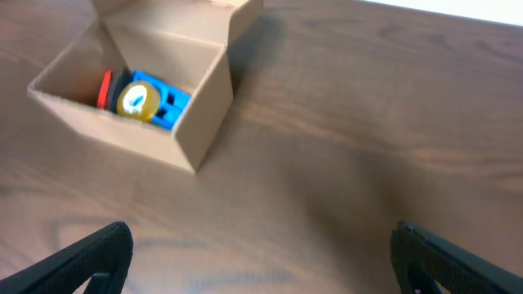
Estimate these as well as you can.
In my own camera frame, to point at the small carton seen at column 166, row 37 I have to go up.
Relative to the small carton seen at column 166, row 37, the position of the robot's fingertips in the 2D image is lower.
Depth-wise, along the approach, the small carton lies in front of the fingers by 298 mm.
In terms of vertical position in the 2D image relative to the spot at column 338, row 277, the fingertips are further up.
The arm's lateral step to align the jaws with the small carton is 123 mm to the left.
